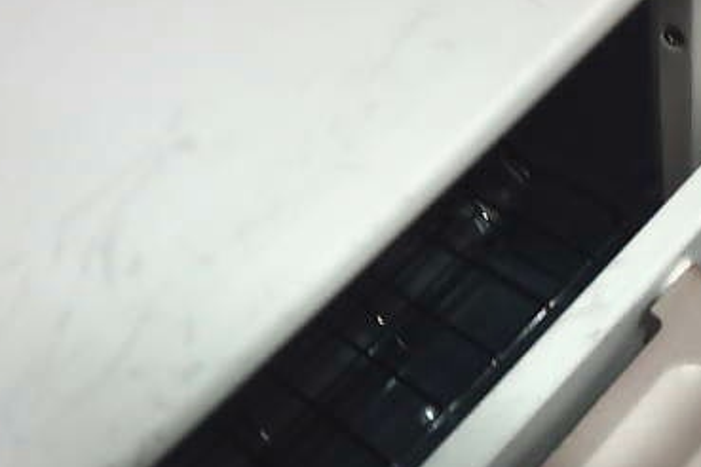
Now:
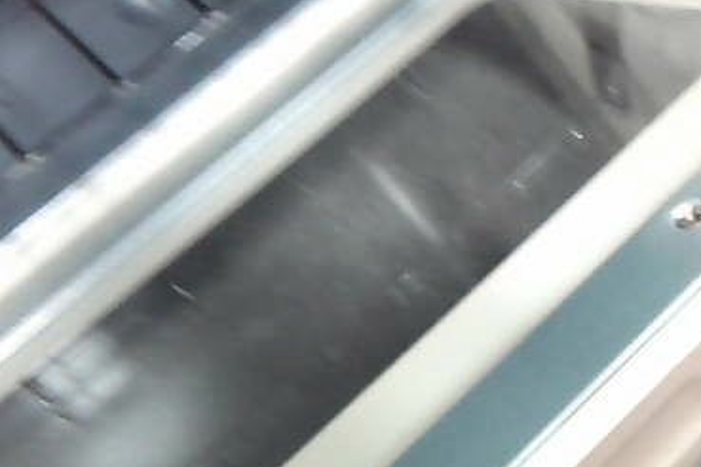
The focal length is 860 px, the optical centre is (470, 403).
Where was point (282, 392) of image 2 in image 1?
out of view
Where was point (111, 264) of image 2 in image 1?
out of view
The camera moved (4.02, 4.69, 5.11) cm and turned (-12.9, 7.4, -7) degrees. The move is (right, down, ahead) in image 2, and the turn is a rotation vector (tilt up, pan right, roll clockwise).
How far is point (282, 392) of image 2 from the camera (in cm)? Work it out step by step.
In image 1: out of view, so can't triangulate
Depth: about 24.9 cm
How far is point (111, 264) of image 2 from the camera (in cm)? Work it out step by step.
In image 1: out of view, so can't triangulate
Depth: about 24.7 cm
